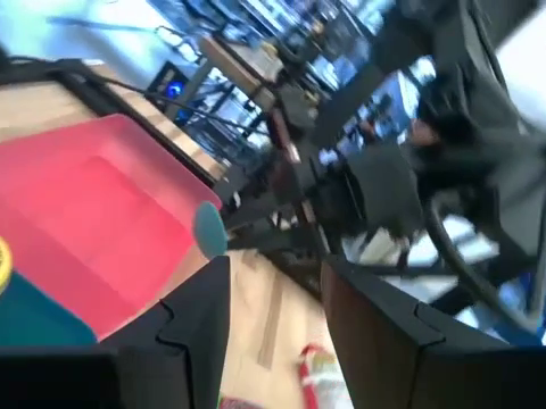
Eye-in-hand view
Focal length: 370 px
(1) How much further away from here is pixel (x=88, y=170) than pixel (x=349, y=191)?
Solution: 19.8 centimeters
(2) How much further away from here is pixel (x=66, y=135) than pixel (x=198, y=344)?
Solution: 32.4 centimeters
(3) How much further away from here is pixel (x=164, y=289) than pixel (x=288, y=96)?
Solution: 13.2 centimeters
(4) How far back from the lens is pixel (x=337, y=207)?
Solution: 26.7 centimeters
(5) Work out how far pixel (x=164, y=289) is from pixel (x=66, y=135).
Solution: 20.1 centimeters
